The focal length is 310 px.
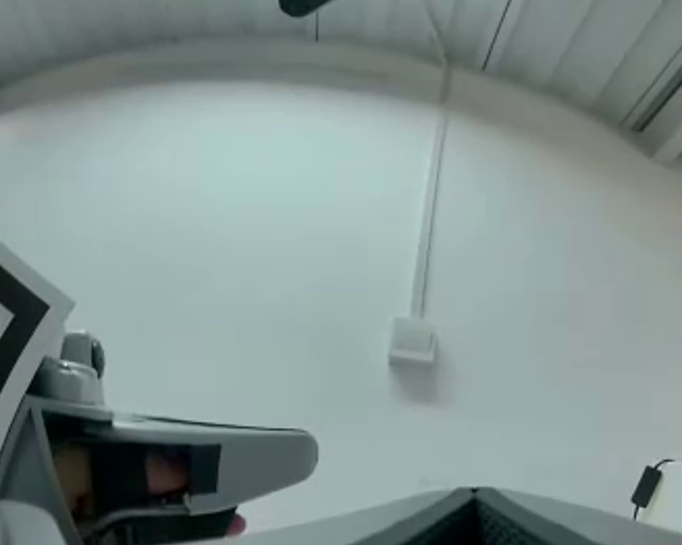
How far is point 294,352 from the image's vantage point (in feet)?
2.057

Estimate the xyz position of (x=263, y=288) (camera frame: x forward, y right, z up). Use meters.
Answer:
(0.701, -0.164, -0.030)

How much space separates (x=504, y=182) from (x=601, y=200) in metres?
0.381

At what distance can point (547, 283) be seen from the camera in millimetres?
662

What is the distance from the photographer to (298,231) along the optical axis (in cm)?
76.3

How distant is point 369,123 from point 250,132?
341 mm

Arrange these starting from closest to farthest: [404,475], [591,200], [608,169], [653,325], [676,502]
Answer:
[676,502]
[404,475]
[653,325]
[591,200]
[608,169]

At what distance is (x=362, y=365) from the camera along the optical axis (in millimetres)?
603

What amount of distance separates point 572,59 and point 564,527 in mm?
1575

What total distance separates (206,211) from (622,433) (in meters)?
1.136

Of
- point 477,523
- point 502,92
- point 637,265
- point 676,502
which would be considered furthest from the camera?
point 502,92

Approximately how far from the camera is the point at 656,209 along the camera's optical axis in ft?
2.629

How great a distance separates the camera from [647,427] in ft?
1.475

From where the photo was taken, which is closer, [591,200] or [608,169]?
[591,200]

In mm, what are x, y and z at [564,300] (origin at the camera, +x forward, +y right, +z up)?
(636, 538, -55)

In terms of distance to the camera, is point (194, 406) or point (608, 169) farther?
point (608, 169)

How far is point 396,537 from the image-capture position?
65mm

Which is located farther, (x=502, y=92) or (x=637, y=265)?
(x=502, y=92)

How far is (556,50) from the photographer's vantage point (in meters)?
0.974

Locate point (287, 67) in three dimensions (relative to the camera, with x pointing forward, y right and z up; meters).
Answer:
(1.130, -0.232, 0.729)

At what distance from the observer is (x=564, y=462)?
0.455 metres

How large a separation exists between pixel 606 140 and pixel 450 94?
0.701 m

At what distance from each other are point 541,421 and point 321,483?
458mm
